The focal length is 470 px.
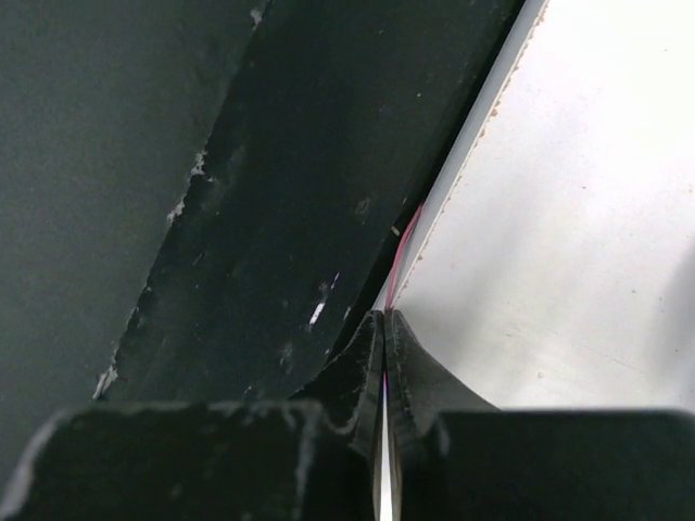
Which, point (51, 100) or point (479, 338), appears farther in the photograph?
point (479, 338)

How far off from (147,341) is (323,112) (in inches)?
3.37

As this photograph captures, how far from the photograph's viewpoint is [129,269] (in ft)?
0.458

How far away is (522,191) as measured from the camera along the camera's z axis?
15.0 cm

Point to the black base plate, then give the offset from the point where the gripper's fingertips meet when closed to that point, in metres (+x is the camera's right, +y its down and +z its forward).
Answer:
(200, 163), offset (-0.053, -0.046, -0.013)

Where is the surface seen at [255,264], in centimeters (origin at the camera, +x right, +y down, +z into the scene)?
(-2.7, 0.1, 14.4)

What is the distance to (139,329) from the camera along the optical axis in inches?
5.66

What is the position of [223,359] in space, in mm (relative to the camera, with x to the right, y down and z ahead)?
(-38, 31, 149)

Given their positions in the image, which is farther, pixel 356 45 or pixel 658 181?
pixel 658 181

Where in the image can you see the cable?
[396, 267]

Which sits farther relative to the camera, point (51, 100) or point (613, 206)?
point (613, 206)

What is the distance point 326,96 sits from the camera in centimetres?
13.6

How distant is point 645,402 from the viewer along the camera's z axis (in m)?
0.175

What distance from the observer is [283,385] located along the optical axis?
154mm

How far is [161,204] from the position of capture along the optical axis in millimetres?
137

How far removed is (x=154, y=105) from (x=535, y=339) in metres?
0.141

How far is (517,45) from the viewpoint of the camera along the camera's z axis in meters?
0.140

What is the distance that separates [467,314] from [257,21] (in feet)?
0.357

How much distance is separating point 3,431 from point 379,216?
12.8 cm
